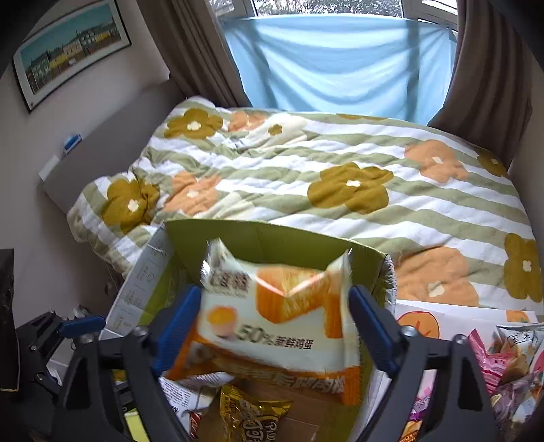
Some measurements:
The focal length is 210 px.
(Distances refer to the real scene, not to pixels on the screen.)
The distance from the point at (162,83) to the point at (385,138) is 129.2cm.
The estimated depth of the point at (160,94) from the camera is 94.0cm.
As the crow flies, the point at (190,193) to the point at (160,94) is 81.2cm.
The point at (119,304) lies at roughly 18.2cm from the camera.
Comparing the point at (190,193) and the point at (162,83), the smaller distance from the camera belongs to the point at (190,193).
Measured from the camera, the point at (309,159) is 70.8cm away.
